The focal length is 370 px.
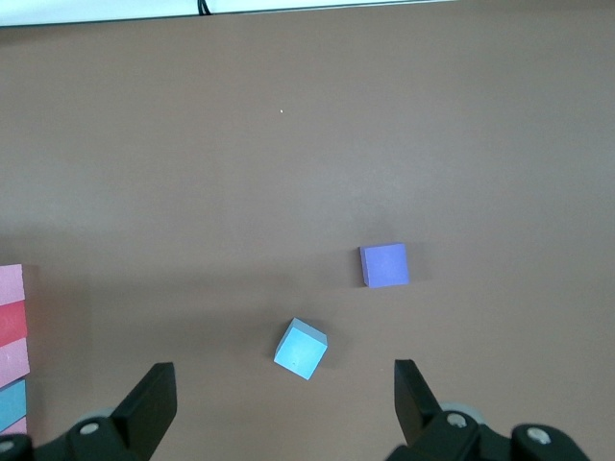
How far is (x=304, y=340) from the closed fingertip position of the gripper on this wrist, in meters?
0.40

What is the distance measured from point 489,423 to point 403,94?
558mm

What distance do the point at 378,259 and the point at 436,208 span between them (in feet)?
0.47

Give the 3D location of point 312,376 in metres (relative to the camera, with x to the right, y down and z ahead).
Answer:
(0.005, 0.237, 0.609)

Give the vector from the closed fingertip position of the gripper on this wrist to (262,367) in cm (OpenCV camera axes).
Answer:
(-6.6, 16.3, 44.5)

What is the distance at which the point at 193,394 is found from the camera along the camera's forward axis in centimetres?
61.0

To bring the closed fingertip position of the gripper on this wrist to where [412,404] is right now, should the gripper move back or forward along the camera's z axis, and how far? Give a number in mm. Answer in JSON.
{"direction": "back", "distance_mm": 43}

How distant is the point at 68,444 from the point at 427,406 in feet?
0.33

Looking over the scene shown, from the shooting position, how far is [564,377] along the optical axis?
60.7 centimetres

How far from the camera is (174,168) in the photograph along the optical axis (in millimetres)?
603

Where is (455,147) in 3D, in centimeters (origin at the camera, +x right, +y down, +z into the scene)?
(23.7, -13.7, 60.1)

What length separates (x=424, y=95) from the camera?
1.965 feet

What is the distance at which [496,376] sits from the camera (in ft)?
1.99

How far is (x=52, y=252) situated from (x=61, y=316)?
4.23 inches

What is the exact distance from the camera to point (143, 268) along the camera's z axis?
60.6 centimetres

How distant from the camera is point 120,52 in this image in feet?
1.97

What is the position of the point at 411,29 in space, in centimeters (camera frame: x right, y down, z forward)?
(16.5, -32.8, 59.7)

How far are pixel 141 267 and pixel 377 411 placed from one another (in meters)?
0.45

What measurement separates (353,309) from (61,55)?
631mm

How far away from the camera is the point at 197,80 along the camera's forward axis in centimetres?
60.0

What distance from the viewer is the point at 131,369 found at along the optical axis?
24.00 inches

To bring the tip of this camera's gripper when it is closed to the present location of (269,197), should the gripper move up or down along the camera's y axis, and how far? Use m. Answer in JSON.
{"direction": "up", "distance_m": 0.116}
